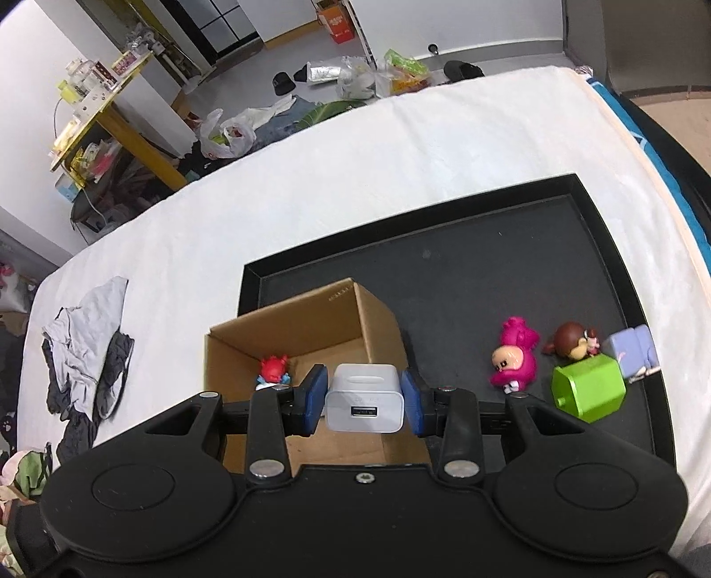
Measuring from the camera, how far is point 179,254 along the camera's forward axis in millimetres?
529

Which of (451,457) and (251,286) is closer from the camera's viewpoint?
(451,457)

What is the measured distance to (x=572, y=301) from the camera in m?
0.278

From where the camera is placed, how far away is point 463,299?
1.047 ft

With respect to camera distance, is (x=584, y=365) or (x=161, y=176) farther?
(x=161, y=176)

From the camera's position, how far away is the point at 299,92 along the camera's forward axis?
147.6 centimetres

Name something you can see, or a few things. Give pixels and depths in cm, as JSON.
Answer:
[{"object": "white USB charger", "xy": [365, 396], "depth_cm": 12.6}, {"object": "open cardboard box", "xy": [320, 325], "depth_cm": 28.7}, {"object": "pink figurine", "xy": [516, 351], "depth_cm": 25.0}, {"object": "yellow-framed shelf", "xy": [141, 149], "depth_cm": 97.3}, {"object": "green block", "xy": [589, 391], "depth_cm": 20.2}, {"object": "pale lilac block", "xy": [636, 347], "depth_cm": 20.3}]

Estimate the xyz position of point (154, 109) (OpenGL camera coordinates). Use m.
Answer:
(-1.130, 0.985, -1.310)

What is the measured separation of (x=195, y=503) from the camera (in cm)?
4.3

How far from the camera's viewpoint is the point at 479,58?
114.6 cm

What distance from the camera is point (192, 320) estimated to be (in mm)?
446

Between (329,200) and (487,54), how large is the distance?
1.300m

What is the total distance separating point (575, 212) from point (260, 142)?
145.2 cm

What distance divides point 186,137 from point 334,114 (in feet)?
3.109

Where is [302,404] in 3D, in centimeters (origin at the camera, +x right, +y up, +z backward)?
(-1.9, -3.4, -9.7)

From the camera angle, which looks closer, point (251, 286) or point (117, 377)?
point (251, 286)

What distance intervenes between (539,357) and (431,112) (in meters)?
0.383

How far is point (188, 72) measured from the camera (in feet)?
7.513
